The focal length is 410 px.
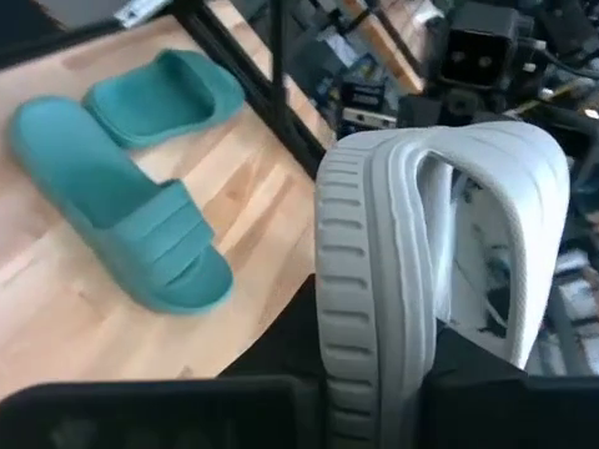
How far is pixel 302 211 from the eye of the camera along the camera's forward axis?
65.9 centimetres

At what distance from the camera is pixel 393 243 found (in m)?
0.070

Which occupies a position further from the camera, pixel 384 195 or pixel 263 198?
pixel 263 198

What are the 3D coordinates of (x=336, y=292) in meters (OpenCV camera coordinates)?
(0.006, 0.012, 0.069)

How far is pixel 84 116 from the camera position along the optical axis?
405mm

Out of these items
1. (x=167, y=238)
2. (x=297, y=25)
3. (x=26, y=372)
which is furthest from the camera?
(x=297, y=25)

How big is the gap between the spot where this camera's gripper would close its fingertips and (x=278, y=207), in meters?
0.516

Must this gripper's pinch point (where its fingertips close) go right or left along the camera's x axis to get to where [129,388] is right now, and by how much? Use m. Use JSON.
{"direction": "left", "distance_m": 0.030}

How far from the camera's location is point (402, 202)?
0.238 ft

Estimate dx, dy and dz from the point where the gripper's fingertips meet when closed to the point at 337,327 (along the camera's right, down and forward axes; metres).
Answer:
(-0.009, -0.001, -0.042)

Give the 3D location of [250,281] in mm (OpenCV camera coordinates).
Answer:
(-62, 71, 518)

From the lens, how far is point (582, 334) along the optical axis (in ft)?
10.746

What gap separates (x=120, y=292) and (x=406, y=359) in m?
0.383

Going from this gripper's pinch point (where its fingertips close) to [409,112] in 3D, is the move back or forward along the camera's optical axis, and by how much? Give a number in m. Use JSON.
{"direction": "forward", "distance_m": 0.170}

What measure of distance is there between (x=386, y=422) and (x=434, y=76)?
0.901 feet

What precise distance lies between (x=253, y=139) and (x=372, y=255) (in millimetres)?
599

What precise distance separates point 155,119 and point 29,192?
15.9cm

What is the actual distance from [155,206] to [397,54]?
1.410 meters

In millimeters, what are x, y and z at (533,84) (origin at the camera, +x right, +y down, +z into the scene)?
(168, -101, 283)

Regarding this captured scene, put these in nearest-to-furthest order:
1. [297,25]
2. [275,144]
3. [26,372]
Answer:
[26,372]
[275,144]
[297,25]

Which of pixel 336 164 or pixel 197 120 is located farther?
pixel 197 120

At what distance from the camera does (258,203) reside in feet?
1.936

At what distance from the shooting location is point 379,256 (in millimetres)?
70

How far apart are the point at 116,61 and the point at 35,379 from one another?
14.63 inches

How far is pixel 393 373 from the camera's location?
64 millimetres

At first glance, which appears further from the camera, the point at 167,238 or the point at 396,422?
the point at 167,238

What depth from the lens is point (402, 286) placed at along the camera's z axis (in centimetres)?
6.7
